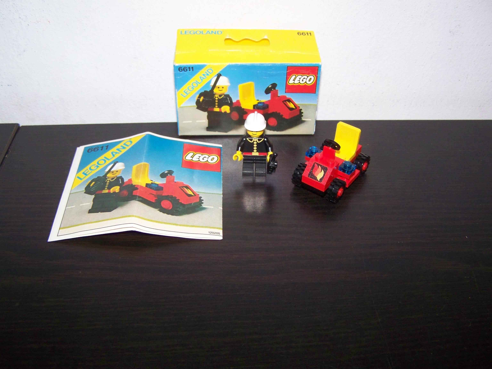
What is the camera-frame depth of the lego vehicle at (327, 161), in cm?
34.4
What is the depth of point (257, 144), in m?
0.335
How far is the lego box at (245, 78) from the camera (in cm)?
38.5
